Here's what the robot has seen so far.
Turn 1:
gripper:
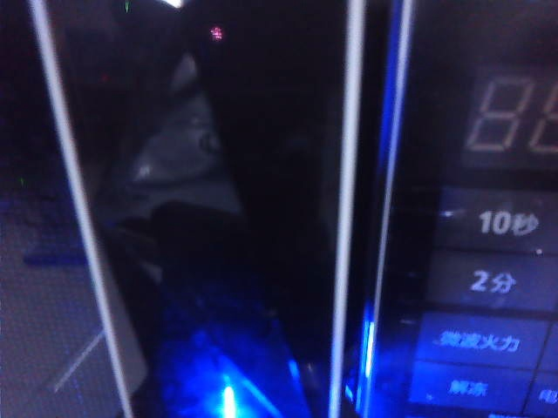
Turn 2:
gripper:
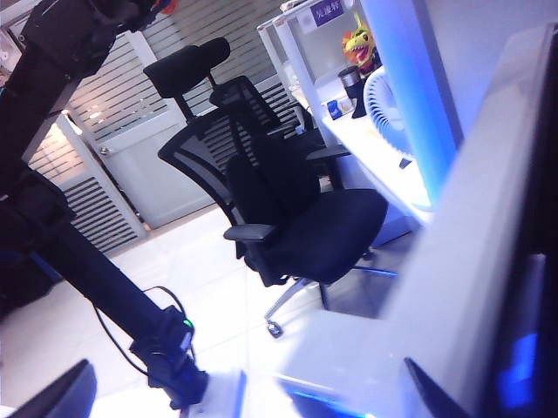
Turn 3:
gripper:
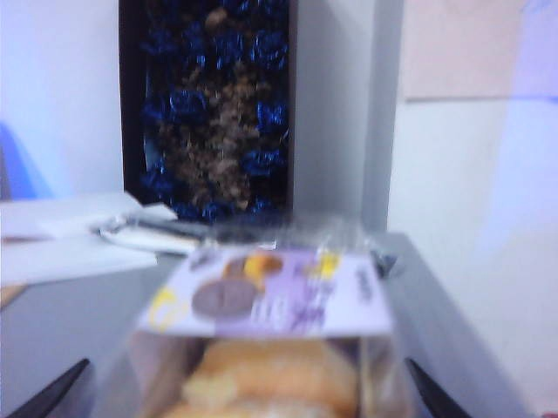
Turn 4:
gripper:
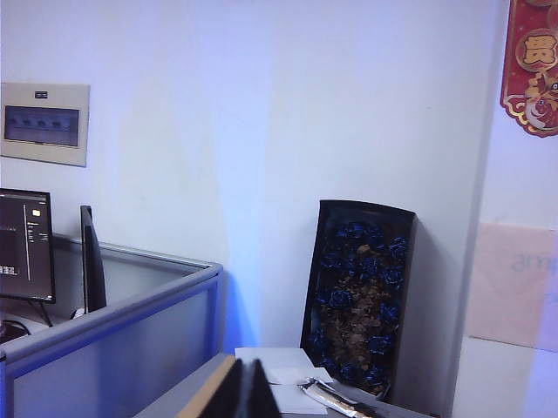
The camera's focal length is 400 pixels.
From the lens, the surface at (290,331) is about 107.2 cm away.
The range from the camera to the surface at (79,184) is 131.8 cm.
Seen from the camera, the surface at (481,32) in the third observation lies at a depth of 40.5 cm.
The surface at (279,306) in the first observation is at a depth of 6.4 cm.
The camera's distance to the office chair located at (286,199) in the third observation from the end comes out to 136.6 cm.
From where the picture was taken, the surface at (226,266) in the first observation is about 6.2 cm away.
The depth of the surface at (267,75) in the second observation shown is 224.9 cm.
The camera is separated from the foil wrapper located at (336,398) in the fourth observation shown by 67.1 cm.
